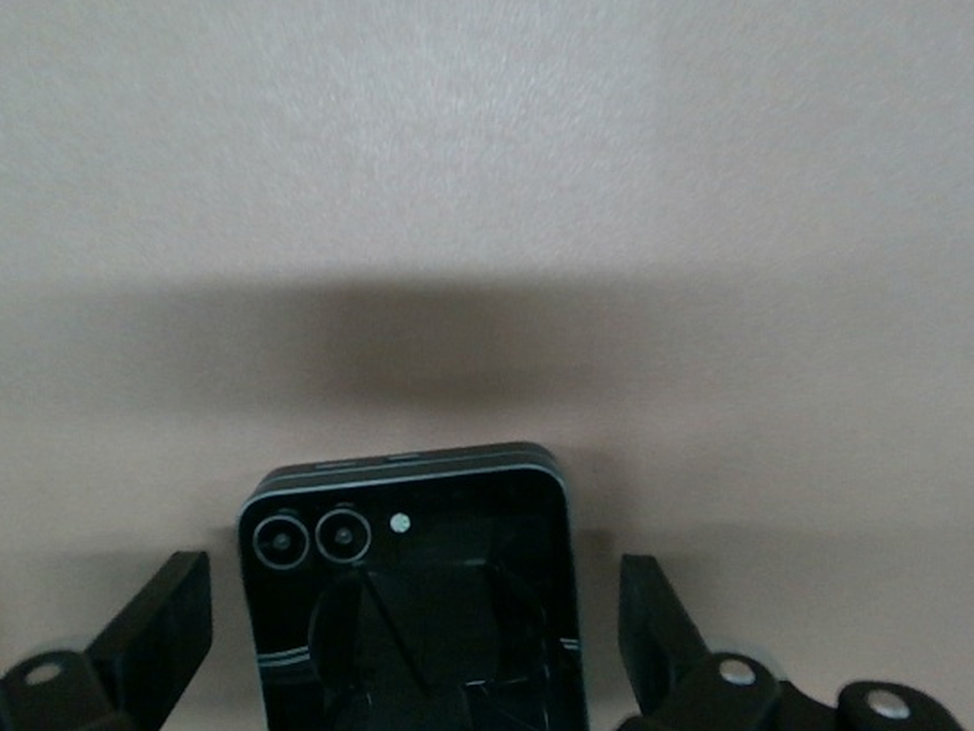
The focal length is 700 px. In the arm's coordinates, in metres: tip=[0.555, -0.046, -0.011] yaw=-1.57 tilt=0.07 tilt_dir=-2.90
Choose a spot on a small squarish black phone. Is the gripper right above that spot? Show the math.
Small squarish black phone: at (410, 586)
Spot straight below the gripper: (416, 571)
Gap right in the image ≈ 0.000 m
Gap up in the image ≈ 0.008 m (measured in the arm's xy plane; from this camera angle, the point appears below the landing spot)
Image right, in the arm's axes = (cos(yaw), sin(yaw)) = (cos(-1.57), sin(-1.57)) = (0.001, -1.000)
Image up, in the arm's axes = (-sin(yaw), cos(yaw)) = (1.000, 0.001)
Move = gap right × image right + gap up × image up = 0.000 × (0.001, -1.000) + 0.008 × (1.000, 0.001) = (0.008, 0.000) m
Target = tip + move = (0.555, -0.046) + (0.008, 0.000) = (0.563, -0.046) m
Distance to move = √(0.008² + 0.000²) = 0.008 m
Lined up (within 0.02 m)? 0.008 < 0.02, so yes
